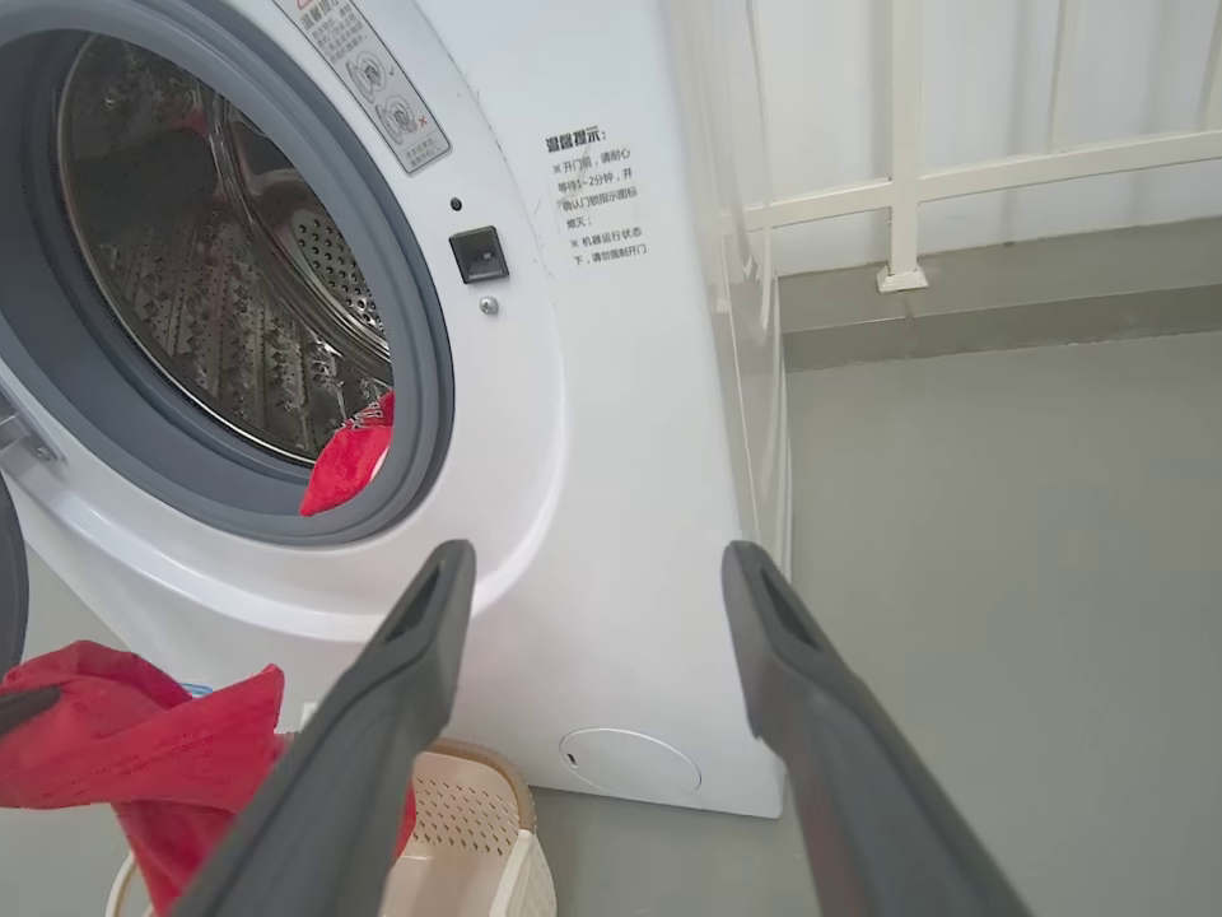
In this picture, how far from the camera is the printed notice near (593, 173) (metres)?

0.211 metres

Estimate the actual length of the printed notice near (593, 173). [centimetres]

4.5 centimetres

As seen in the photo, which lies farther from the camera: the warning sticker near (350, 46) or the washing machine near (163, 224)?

the washing machine

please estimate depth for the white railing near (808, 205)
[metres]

0.864 metres

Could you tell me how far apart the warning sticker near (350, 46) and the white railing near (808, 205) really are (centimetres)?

78.3 centimetres

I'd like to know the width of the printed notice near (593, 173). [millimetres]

28 millimetres

